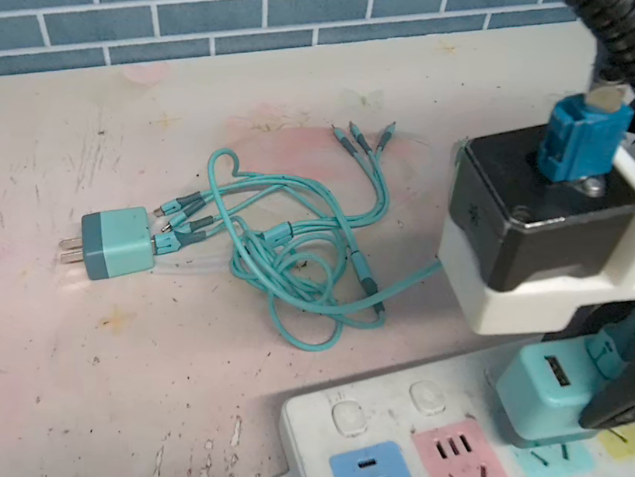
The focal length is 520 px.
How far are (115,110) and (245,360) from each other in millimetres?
293

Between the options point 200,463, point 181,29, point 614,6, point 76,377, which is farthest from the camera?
point 181,29

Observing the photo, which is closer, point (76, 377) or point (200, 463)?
point (200, 463)

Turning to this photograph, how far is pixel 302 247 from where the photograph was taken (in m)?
0.383

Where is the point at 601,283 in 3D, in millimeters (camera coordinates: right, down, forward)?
(64, 10, 134)

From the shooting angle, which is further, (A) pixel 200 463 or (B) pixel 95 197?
(B) pixel 95 197

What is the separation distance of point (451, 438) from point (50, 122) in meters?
0.420

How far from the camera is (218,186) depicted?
0.402m

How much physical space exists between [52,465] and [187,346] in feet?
0.309

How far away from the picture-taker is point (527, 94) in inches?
21.37

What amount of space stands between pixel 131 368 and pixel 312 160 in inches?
8.88

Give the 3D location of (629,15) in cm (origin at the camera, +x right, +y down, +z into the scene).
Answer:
(5.8, -4.0, 10.8)

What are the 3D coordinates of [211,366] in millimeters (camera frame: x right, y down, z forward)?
(-66, 72, 311)

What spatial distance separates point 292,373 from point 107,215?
16.2 centimetres

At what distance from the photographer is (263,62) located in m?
0.558

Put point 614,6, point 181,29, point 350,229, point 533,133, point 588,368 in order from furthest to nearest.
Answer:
1. point 181,29
2. point 350,229
3. point 588,368
4. point 533,133
5. point 614,6

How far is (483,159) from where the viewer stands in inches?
5.04

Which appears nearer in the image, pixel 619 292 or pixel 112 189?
pixel 619 292

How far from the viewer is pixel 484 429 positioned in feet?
0.874

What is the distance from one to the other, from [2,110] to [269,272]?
32.9 cm

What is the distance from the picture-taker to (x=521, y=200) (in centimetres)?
12.0

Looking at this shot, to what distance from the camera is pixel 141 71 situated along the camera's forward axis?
0.531 meters

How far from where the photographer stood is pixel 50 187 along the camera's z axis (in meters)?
0.405
